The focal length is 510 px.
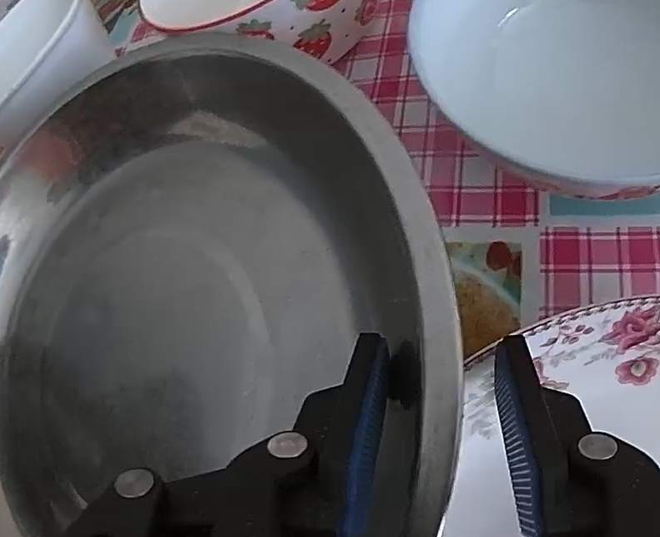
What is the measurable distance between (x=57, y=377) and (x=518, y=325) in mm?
173

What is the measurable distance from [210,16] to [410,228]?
7.09 inches

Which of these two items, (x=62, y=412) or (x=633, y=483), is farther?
(x=62, y=412)

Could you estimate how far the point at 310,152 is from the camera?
151mm

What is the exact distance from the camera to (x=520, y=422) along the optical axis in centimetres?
8.5

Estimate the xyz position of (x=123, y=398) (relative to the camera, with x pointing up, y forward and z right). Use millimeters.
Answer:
(-46, 167, -74)

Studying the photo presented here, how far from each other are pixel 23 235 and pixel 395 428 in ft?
0.560

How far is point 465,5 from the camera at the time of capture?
5.80 inches

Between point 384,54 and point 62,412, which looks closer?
point 62,412

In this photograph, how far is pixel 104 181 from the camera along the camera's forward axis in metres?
0.195

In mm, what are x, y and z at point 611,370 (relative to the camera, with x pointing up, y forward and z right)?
(-31, 128, 78)

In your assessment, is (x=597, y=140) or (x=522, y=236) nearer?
(x=597, y=140)

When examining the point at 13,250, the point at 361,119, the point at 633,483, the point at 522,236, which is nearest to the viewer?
the point at 633,483

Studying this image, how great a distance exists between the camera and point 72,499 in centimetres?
16.0

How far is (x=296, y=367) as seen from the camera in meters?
0.148

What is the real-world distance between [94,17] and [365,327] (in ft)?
0.777

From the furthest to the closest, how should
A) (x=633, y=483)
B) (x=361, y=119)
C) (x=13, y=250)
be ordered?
(x=13, y=250) > (x=361, y=119) > (x=633, y=483)

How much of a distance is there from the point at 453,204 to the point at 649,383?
0.091 metres

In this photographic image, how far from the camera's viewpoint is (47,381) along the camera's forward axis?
182 mm

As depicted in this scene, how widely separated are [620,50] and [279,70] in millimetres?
113

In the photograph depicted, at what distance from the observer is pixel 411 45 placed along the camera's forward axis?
0.137 meters

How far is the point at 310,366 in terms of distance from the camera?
5.73 inches

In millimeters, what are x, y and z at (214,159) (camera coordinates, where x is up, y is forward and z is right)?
(37, 177, -42)
